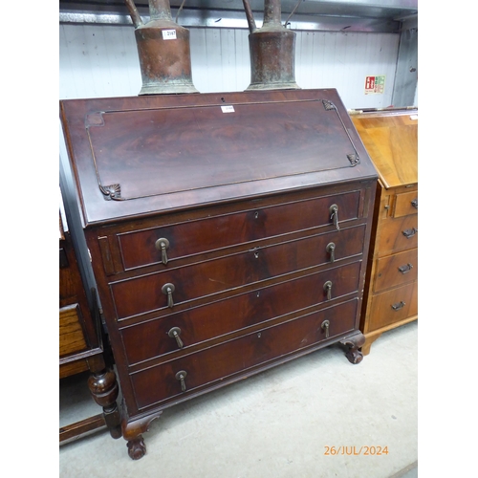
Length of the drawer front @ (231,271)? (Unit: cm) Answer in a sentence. The estimate for the length of the drawer front @ (231,271) is 79.0 cm.
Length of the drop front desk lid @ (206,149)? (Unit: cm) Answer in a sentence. The estimate for the length of the drop front desk lid @ (206,149) is 84.0 cm.
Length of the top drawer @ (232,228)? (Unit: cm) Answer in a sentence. The estimate for the length of the top drawer @ (232,228) is 70.9 cm.
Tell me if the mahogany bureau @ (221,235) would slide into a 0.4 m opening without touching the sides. No.
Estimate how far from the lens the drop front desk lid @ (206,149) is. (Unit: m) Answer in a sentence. The drop front desk lid @ (206,149) appears at a camera distance of 1.223 m.
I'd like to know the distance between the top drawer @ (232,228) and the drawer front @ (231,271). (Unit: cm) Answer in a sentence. Between the top drawer @ (232,228) and the drawer front @ (231,271), the distance is 14.4 cm.
